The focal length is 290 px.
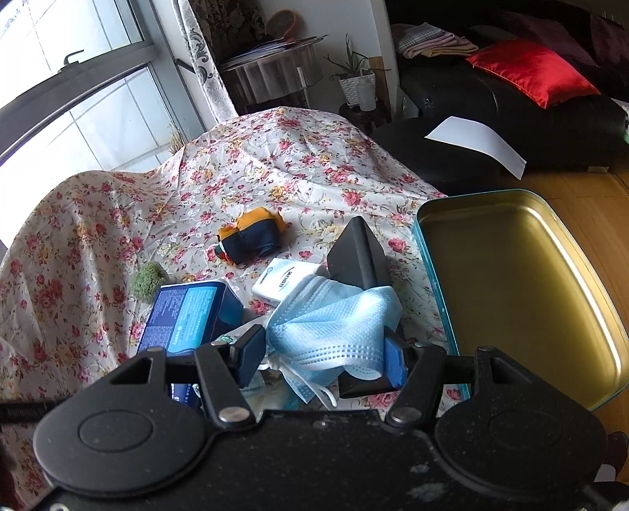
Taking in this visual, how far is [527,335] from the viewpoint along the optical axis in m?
0.231

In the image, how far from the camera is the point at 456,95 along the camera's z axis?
71.6cm

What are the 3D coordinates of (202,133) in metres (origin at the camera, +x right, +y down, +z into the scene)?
(-0.550, -0.588, 1.197)

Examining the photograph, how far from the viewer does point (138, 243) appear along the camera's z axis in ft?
1.375

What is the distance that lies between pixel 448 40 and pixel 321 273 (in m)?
1.132

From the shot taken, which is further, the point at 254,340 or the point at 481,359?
the point at 254,340

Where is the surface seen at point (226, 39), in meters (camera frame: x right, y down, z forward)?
(-0.327, -0.761, 0.769)

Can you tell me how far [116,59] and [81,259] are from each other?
84.0 centimetres

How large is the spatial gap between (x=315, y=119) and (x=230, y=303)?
0.491m

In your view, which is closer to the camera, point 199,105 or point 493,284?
point 493,284

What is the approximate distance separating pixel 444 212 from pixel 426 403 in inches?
12.64

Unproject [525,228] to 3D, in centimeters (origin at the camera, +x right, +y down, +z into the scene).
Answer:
(26.6, -4.1, 31.2)

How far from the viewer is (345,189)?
1.277 ft

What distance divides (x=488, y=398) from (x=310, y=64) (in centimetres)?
93.7

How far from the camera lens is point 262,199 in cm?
43.6

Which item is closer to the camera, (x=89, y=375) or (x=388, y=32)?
(x=89, y=375)

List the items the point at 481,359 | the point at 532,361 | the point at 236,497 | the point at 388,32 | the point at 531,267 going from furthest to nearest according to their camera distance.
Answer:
the point at 388,32 → the point at 531,267 → the point at 532,361 → the point at 481,359 → the point at 236,497

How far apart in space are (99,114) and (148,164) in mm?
394

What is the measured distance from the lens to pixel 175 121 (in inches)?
44.61

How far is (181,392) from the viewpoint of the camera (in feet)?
0.659

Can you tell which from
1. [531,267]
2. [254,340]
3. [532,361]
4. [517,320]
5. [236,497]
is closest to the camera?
[236,497]

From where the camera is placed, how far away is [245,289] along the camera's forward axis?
33.5 centimetres

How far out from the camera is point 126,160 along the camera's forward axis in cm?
120.4
